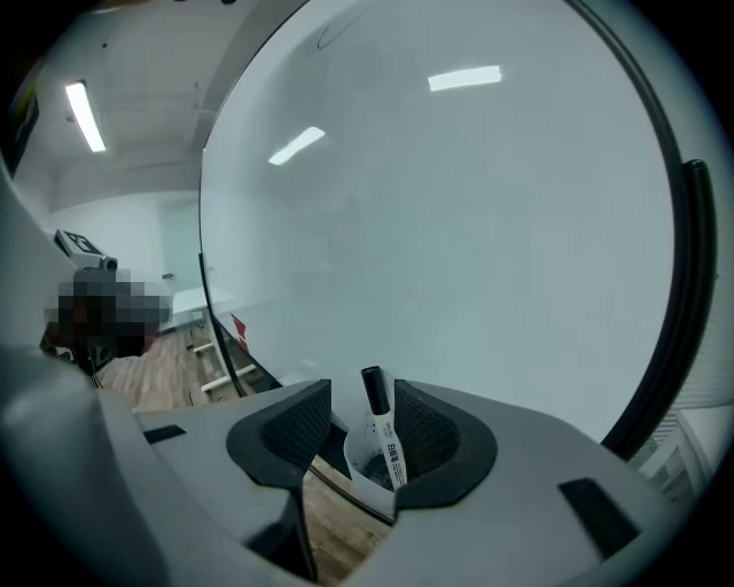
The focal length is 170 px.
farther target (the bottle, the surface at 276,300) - No bottle in view.
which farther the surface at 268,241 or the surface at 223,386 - The surface at 223,386.
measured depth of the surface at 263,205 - 20.7 cm.
